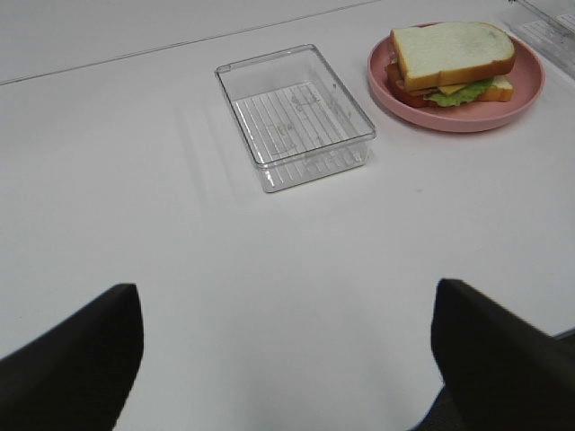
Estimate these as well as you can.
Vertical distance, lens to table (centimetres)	35.6
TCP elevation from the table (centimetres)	24.5
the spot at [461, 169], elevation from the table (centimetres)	0.0
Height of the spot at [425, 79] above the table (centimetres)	5.1
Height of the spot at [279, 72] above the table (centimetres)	2.2
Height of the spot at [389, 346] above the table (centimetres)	0.0
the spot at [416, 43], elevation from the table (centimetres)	6.0
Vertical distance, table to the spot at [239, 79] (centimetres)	2.6
